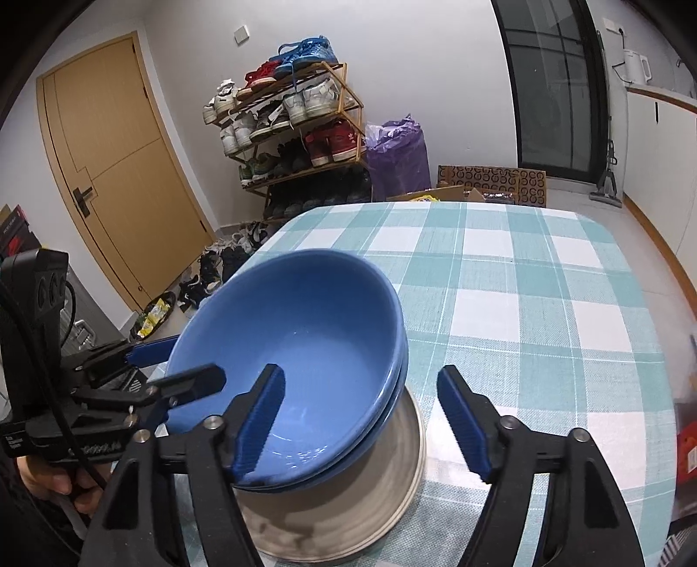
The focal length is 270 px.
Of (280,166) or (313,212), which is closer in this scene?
(313,212)

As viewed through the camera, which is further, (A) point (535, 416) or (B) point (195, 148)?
(B) point (195, 148)

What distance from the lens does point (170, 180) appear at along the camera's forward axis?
1.480m

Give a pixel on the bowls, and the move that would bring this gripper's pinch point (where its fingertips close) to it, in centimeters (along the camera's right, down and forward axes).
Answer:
(304,349), offset (-4.8, 0.2, 8.6)

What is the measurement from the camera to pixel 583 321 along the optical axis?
0.225 m

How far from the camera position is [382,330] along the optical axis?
164 millimetres

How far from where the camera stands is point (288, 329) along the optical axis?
0.221m

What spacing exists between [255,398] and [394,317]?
77 mm

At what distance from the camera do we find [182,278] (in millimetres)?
1684

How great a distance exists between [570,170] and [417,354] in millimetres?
1897

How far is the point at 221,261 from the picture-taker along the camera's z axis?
1.453 meters

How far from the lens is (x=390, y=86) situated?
0.848m

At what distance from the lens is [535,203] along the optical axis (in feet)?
2.990

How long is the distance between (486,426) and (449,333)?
0.674 feet

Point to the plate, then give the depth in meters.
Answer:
(384, 501), 0.151 meters

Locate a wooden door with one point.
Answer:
[113, 174]

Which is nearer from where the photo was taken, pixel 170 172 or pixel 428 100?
pixel 428 100

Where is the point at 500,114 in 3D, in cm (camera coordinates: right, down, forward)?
(56.4, -76.1, 77.7)

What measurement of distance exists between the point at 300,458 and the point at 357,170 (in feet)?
4.042

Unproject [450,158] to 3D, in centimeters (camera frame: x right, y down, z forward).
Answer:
(39.1, -63.3, 101.0)
